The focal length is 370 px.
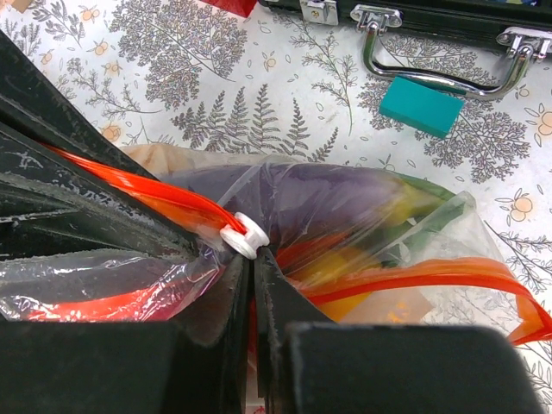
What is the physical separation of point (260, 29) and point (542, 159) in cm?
23.2

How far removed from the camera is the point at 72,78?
0.363 meters

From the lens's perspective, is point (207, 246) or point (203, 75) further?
point (203, 75)

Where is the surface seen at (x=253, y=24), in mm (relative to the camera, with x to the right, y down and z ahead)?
(-20, -158, 323)

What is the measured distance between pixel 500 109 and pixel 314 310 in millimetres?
247

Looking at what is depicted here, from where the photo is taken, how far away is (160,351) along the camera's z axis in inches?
1.36

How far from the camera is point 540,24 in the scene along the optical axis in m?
0.231

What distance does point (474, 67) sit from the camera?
0.273 metres

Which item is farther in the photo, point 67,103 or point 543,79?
point 543,79

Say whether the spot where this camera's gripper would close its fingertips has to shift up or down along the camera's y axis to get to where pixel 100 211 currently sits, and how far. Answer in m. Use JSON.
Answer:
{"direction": "up", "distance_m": 0.019}

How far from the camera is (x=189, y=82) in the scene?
12.95 inches

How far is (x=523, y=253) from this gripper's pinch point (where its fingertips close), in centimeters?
19.5

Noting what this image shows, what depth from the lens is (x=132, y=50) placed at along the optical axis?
0.351 m

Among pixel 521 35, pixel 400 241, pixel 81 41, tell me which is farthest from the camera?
pixel 81 41

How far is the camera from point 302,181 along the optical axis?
0.532 feet

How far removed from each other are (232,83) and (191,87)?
0.126 ft

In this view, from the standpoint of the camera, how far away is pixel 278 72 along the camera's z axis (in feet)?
1.015

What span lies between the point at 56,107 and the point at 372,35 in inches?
8.97

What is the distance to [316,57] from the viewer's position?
303 millimetres

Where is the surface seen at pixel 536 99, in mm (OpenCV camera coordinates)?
(175, -72, 260)

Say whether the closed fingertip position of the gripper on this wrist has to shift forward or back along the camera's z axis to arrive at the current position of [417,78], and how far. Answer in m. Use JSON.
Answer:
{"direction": "forward", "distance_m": 0.122}

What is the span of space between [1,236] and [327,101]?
0.777 feet

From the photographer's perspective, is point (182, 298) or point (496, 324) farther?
point (496, 324)

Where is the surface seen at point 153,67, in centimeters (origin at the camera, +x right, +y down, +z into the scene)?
(-11.5, -13.0, 34.1)

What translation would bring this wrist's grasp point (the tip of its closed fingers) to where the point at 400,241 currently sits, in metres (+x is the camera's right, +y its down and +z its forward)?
(0.061, -0.006, 0.009)

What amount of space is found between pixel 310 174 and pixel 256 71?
0.600 ft

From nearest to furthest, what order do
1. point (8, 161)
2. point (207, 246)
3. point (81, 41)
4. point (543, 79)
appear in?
point (8, 161) < point (207, 246) < point (543, 79) < point (81, 41)
